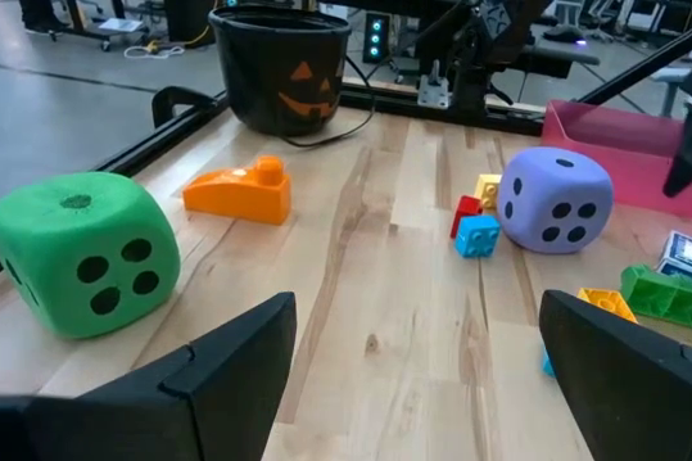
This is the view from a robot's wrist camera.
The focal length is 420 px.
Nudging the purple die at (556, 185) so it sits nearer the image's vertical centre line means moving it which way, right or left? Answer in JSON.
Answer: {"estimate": "left"}
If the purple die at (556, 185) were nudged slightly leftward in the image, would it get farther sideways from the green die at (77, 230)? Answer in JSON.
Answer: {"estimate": "no"}
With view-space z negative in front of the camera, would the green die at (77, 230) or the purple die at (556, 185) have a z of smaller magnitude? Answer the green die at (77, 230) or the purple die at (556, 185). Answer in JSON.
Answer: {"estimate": "the green die"}
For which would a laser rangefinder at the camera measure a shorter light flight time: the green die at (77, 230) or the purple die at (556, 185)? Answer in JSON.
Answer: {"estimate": "the green die"}
